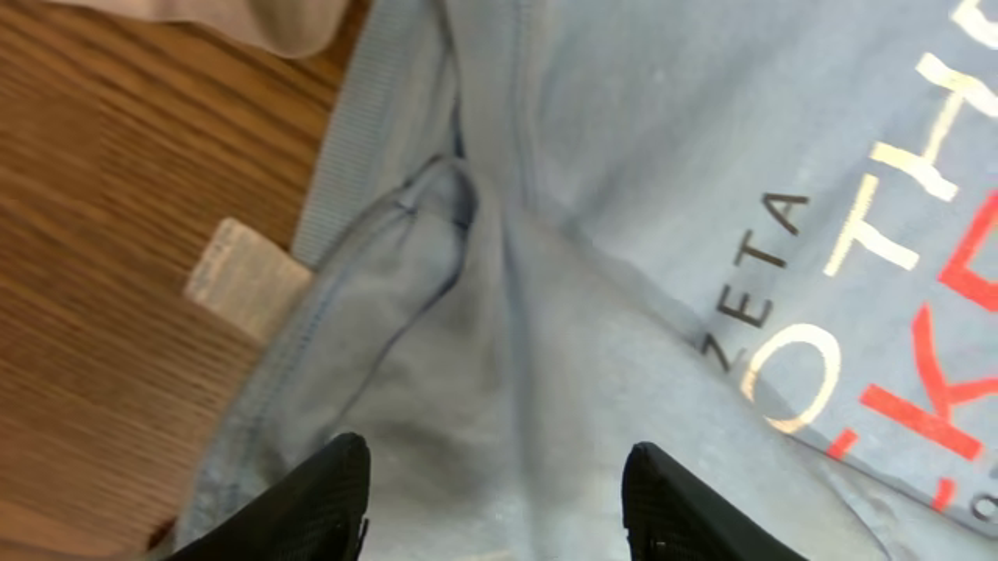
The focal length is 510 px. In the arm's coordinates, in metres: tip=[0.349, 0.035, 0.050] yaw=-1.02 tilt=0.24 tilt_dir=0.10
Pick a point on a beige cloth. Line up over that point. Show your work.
Beige cloth: at (289, 25)
Spot straight below the gripper: (478, 353)
Offset right in the image ~ -0.043 m
Offset up in the image ~ 0.084 m
Image right, in the arm's axes = (cos(yaw), sin(yaw)) = (cos(-1.02), sin(-1.02)) = (0.523, -0.852)
Image up, in the arm's axes = (-sin(yaw), cos(yaw)) = (0.852, 0.523)
Move = offset right * image right + offset up * image up = -0.043 * (0.523, -0.852) + 0.084 * (0.852, 0.523) = (0.049, 0.081) m
New position = tip + move = (0.349, 0.035) + (0.049, 0.081) = (0.398, 0.116) m
Distance to move = sqrt(0.049**2 + 0.081**2) = 0.095 m
Already lined up (within 0.02 m)? 0.095 >= 0.02, so no
